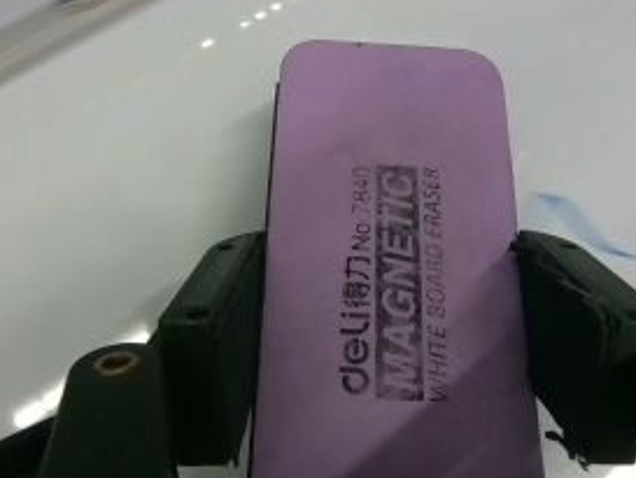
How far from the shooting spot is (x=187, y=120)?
0.483ft

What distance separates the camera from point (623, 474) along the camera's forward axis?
0.357ft

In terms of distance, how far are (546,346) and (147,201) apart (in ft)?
0.34

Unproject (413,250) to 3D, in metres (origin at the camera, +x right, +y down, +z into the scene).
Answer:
(0.017, 0.002, 0.089)

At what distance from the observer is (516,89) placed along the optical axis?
147 millimetres

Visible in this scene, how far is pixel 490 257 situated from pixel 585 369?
1.04 inches

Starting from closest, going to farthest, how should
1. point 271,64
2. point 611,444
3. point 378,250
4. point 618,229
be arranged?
point 611,444 → point 378,250 → point 618,229 → point 271,64

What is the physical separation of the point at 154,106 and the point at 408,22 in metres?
0.08

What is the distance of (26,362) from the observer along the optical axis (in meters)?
0.12

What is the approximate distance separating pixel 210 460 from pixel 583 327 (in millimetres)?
57

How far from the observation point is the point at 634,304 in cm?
6.6

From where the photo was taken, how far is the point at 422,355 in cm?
8.3

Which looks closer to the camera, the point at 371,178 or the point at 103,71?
the point at 371,178

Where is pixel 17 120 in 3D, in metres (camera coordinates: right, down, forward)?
(-0.086, -0.034, 0.149)

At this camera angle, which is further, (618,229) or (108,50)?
(108,50)

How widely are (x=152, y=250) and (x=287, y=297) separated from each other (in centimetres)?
6.0

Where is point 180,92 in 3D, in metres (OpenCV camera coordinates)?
(-0.040, -0.043, 0.151)

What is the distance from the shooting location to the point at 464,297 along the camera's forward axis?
0.09 metres

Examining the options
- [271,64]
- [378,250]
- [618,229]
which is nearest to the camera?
[378,250]

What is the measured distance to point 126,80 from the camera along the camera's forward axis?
152 millimetres

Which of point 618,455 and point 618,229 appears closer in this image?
point 618,455

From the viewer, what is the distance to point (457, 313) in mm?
85
